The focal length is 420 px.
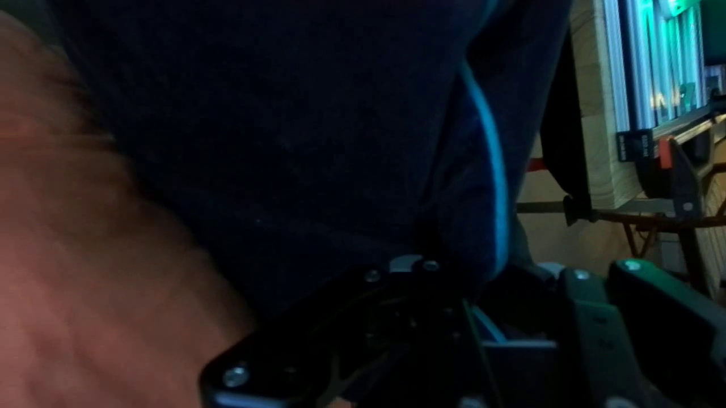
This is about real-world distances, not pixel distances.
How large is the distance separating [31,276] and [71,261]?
12mm

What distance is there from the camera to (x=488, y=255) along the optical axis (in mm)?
125

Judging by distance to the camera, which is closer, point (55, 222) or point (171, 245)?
point (55, 222)

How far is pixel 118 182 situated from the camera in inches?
6.96

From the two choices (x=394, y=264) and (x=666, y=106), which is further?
(x=666, y=106)

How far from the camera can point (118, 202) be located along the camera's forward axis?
17.2cm

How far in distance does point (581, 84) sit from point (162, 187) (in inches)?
19.88

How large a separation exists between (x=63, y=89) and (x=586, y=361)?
22.3 cm

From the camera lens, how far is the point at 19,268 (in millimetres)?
141

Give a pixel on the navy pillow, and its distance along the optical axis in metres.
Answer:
(295,136), 0.141 metres

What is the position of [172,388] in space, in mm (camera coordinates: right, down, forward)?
(-70, 66, 151)

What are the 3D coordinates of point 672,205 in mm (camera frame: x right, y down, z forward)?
(380, 0, 515)

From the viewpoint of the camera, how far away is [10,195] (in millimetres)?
150

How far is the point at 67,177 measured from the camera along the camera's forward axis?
6.48 inches

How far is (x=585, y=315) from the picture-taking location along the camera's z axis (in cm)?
9.4

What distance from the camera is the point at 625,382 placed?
7.3 cm

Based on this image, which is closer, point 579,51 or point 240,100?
point 240,100

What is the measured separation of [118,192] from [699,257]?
2345 millimetres
